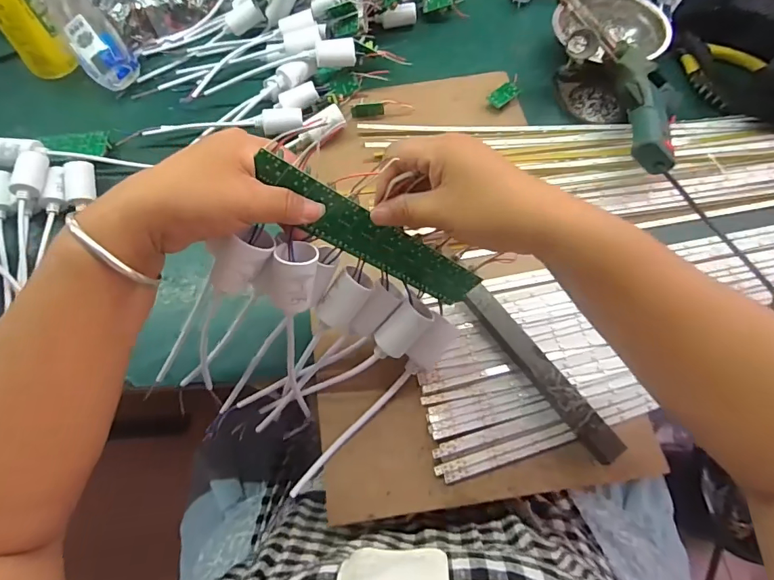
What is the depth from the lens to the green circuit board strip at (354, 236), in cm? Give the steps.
Opposite edges: (255, 173), (466, 296)
Physical size parallel to the image plane ≈ 17.7 cm
Size in the image = sqrt((466 - 255)^2 + (296 - 173)^2) = 244 px
Focal length ≈ 450 px
Depth = focal length * physical size / size in the image = 450 * 17.7 / 244 = 32.6 cm
